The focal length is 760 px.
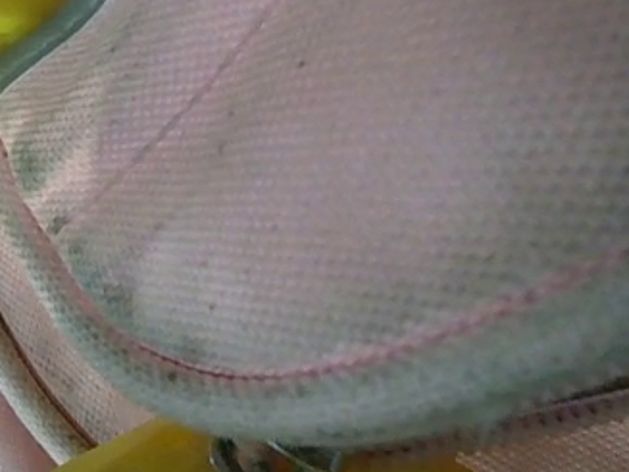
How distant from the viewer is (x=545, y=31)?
0.06 m

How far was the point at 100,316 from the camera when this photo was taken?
0.254 ft

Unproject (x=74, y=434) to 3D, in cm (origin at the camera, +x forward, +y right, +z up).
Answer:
(11.4, -3.6, -3.0)

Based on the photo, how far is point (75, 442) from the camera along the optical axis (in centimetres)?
11.4

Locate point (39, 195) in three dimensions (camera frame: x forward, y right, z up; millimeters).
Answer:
(82, -30, 4)

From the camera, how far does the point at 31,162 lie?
0.268 ft

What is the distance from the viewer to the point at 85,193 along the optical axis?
0.262ft

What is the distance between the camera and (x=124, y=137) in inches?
3.09

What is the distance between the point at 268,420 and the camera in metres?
0.07

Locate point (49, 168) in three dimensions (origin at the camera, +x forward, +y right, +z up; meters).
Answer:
(0.081, -0.029, 0.007)

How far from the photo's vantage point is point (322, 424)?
6.5 centimetres

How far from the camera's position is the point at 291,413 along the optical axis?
66 millimetres
